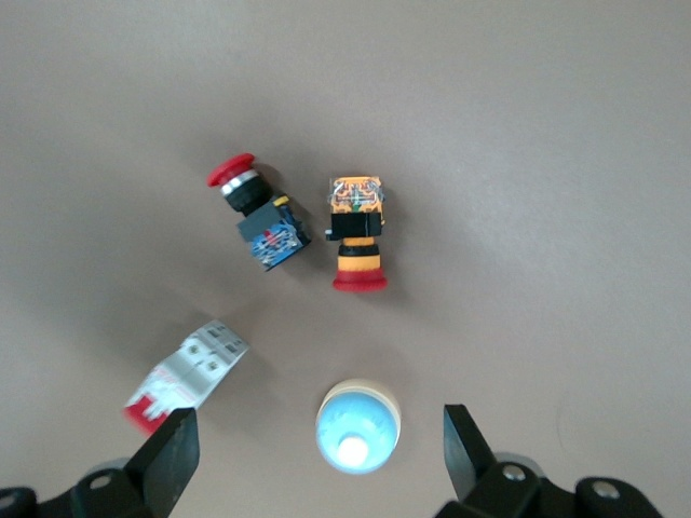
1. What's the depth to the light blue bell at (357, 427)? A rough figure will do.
0.29 metres
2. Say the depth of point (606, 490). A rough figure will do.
0.09 metres
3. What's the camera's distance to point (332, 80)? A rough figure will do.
0.29 metres
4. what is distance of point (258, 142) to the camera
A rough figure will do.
0.30 metres
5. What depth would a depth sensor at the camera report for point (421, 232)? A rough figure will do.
0.30 metres
